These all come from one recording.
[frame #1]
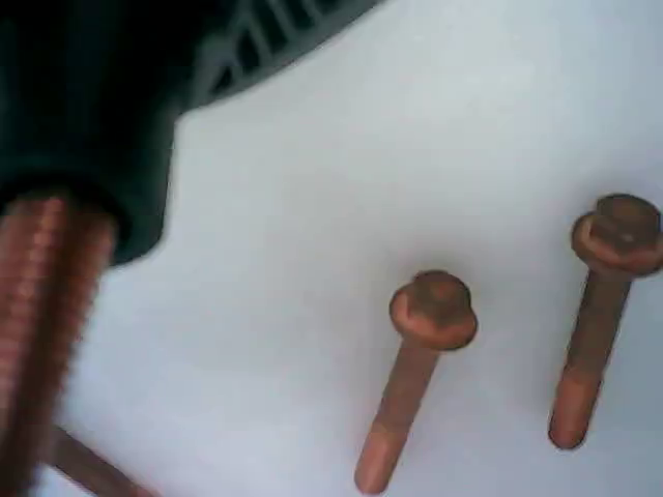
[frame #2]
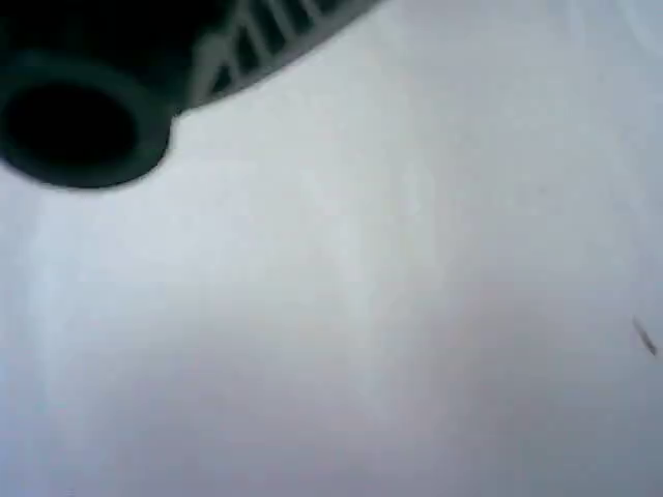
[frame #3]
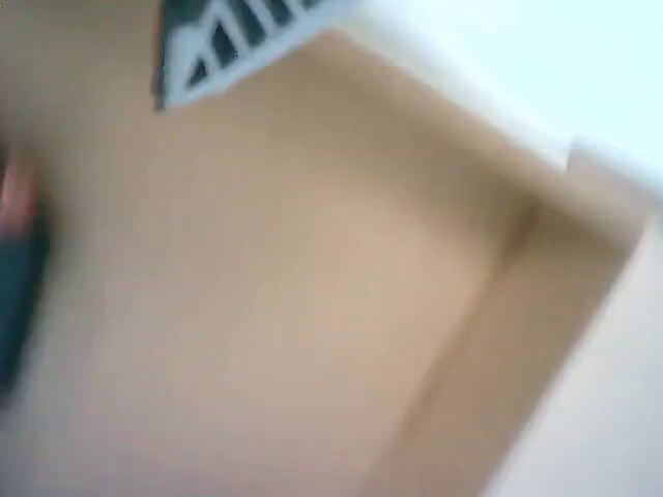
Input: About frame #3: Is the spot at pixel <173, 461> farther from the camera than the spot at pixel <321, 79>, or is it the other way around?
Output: the spot at pixel <173, 461>
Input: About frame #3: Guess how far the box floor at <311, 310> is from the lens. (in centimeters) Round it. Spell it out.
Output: fourteen centimetres
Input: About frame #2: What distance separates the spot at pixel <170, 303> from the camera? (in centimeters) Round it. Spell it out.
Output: seven centimetres
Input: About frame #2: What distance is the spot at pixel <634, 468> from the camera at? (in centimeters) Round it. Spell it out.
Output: eight centimetres
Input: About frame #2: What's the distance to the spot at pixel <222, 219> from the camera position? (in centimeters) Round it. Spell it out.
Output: eight centimetres
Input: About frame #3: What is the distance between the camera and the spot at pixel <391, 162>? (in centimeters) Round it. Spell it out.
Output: thirteen centimetres
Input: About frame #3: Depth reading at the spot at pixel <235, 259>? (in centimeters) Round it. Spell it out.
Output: thirteen centimetres
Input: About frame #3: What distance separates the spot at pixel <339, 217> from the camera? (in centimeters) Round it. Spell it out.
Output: thirteen centimetres
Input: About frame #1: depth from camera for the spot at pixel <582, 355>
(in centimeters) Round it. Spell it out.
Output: twelve centimetres
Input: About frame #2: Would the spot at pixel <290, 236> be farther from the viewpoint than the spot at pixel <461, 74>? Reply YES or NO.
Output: NO
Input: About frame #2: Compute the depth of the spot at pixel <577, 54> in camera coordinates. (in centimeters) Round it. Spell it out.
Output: eleven centimetres
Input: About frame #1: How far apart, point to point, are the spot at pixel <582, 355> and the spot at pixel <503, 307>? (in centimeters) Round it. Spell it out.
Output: two centimetres
